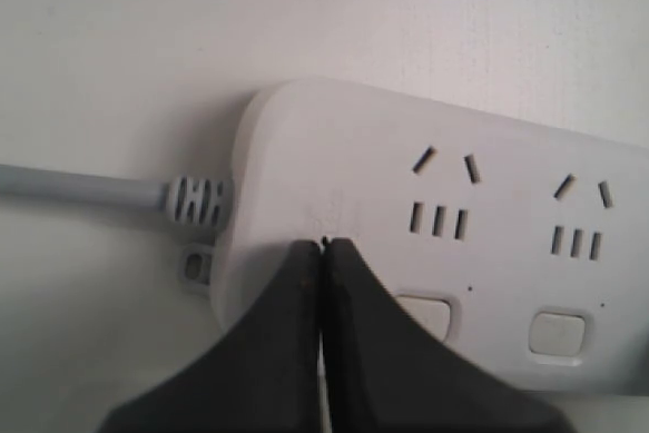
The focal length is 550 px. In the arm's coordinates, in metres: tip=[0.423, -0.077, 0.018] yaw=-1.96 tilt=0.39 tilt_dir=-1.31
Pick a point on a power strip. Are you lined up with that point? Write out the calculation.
Power strip: at (521, 236)
Spot straight below the gripper: (280, 253)
Gap right in the image ≈ 0.056 m
Gap up in the image ≈ 0.009 m
Image right, in the arm's axes = (cos(yaw), sin(yaw)) = (cos(-1.96), sin(-1.96)) = (-0.379, -0.925)
Image up, in the arm's axes = (-sin(yaw), cos(yaw)) = (0.925, -0.379)
Move = gap right × image right + gap up × image up = 0.056 × (-0.379, -0.925) + 0.009 × (0.925, -0.379) = (-0.013, -0.055) m
Target = tip + move = (0.423, -0.077) + (-0.013, -0.055) = (0.410, -0.132) m
Distance to move = √((-0.013)² + (-0.055)²) = 0.057 m
Lined up (within 0.02 m)? 0.057 ≥ 0.02, so no
